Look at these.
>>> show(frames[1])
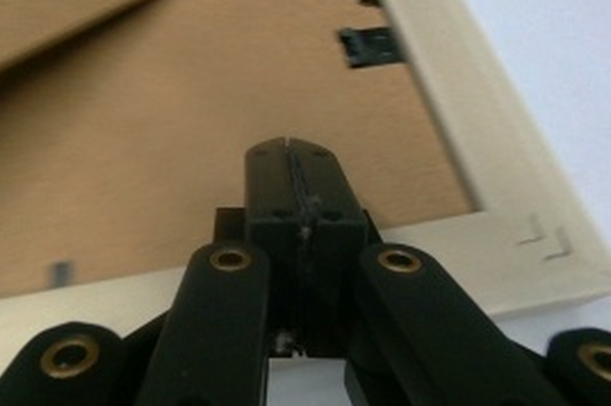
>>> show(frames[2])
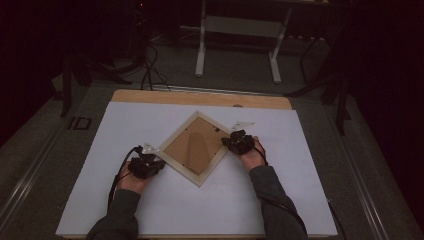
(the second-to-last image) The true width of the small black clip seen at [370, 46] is 0.018 metres.
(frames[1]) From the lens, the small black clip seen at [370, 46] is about 0.164 metres away.
